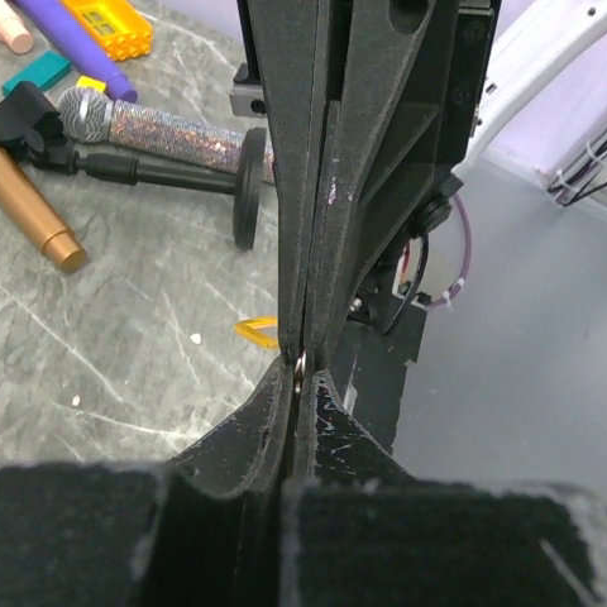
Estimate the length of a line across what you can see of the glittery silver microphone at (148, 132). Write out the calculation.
Actual size ≈ 4.1 cm
Edges: (145, 151), (154, 109)
Apparent size = sqrt((154 - 145)^2 + (151 - 109)^2) = 43 px
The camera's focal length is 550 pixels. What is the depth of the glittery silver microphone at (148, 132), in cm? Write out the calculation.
Depth = focal length * actual size / apparent size = 550 * 4.1 / 43 = 52.4 cm
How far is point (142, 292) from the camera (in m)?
0.471
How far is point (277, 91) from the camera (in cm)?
12.1
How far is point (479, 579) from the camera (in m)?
0.031
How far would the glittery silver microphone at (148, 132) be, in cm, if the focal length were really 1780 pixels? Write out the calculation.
Depth = focal length * actual size / apparent size = 1780 * 4.1 / 43 = 169.7 cm
